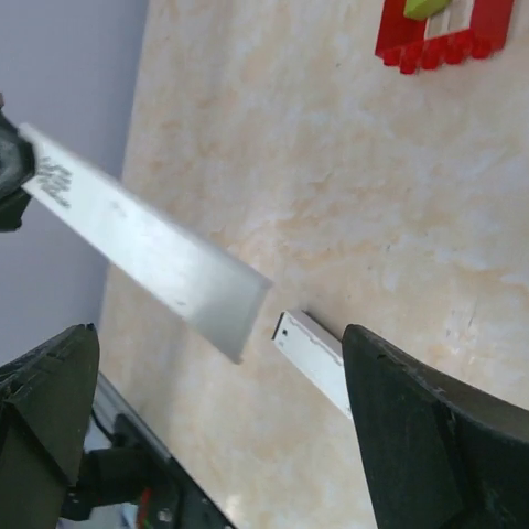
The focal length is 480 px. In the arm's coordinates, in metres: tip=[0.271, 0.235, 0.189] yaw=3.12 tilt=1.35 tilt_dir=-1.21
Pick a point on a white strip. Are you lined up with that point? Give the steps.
White strip: pixel (196, 278)
Spot straight below the gripper: (218, 333)
Gap right in the picture ≈ 0.001 m
Gap up in the picture ≈ 0.016 m
Picture right, in the arm's axes = (cos(yaw), sin(yaw)) = (cos(3.12), sin(3.12)) = (-1.000, 0.022)
Picture up, in the arm's axes = (-sin(yaw), cos(yaw)) = (-0.022, -1.000)
Move = gap right · picture right + gap up · picture up = 0.001 · (-1.000, 0.022) + 0.016 · (-0.022, -1.000) = (-0.001, -0.016) m
Goal = tip + move = (0.271, 0.235) + (-0.001, -0.016) = (0.270, 0.219) m
Length of the move = √((-0.001)² + (-0.016)²) = 0.016 m
Lined up (within 0.02 m)? 0.016 < 0.02, so yes
